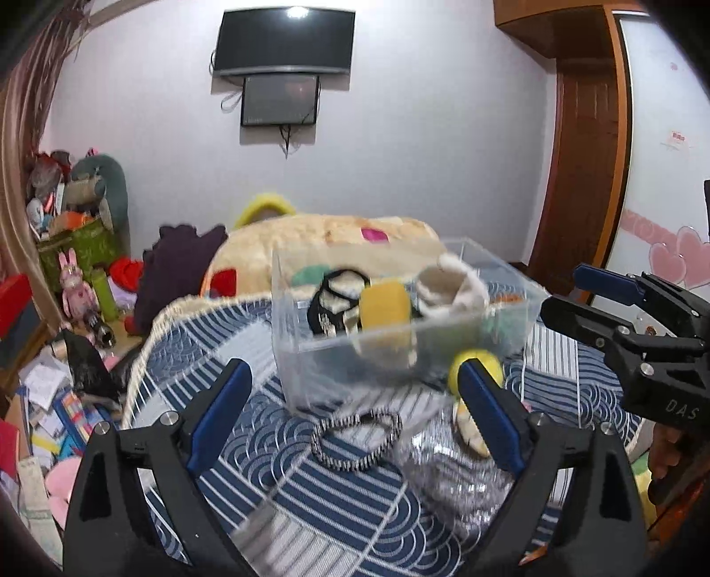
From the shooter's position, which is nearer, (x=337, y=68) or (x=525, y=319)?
(x=525, y=319)

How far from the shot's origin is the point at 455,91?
1328 millimetres

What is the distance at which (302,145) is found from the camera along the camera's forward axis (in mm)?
1320

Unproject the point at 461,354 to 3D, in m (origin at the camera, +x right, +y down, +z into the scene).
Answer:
(0.090, 0.057, 0.215)

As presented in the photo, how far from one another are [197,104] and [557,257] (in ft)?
8.836

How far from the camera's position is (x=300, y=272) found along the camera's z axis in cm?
31.1

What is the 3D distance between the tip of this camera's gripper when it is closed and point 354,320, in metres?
0.116

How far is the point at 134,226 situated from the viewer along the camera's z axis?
1214 millimetres

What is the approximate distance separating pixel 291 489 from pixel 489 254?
31.6 cm

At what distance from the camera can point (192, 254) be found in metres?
0.637

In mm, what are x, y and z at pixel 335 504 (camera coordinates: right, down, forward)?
(-13, 140, 135)

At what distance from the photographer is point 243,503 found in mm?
127

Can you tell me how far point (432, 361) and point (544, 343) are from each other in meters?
0.164

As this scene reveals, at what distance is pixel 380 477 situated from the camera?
15.3 cm

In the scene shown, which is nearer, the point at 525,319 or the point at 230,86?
the point at 525,319

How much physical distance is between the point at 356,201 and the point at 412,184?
375 mm

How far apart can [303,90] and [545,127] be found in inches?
76.73

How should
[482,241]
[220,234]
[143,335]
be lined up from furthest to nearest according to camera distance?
[482,241] > [220,234] > [143,335]

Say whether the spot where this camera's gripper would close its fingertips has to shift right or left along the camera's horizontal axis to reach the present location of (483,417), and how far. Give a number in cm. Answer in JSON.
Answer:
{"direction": "right", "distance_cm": 4.5}

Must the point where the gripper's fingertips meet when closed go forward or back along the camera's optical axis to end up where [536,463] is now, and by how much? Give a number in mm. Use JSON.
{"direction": "back", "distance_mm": 84}

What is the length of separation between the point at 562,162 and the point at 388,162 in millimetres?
1486

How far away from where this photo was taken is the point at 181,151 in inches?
44.33

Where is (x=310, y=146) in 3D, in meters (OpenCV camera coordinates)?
(-0.244, -0.766, 1.331)

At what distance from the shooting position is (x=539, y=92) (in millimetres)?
1406

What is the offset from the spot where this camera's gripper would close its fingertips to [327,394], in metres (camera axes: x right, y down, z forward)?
(-0.022, 0.049, 0.072)

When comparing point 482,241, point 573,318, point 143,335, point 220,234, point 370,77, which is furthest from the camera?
point 482,241

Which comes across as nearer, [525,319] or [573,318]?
[573,318]
